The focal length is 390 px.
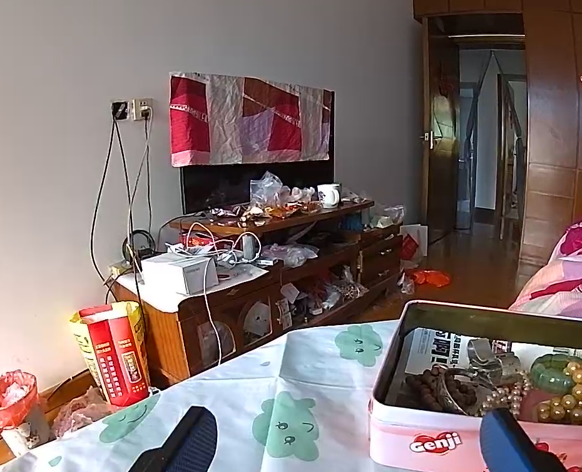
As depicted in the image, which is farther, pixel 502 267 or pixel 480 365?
pixel 502 267

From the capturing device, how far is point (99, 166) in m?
1.290

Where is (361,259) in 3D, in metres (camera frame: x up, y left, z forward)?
(-0.112, -0.337, 1.826)

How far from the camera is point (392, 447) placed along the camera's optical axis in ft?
0.641

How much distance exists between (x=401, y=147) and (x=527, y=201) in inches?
43.39

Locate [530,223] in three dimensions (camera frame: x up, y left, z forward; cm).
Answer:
(17.2, -188.7, 264.6)

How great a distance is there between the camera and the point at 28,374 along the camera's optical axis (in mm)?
994

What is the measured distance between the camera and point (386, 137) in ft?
8.804

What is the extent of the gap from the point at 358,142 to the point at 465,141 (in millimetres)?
1944

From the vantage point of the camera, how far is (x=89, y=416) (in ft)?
3.156

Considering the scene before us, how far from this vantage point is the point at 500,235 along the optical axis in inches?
137.84

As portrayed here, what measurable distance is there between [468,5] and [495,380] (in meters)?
3.481

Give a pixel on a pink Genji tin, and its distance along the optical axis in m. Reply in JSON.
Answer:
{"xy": [464, 454], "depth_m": 0.177}

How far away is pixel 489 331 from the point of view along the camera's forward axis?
0.305 m

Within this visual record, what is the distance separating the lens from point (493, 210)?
3788 mm

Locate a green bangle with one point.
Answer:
[550,367]

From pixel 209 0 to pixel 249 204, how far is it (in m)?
1.000

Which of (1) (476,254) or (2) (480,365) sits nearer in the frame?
(2) (480,365)

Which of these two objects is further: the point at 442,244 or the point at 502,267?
the point at 442,244
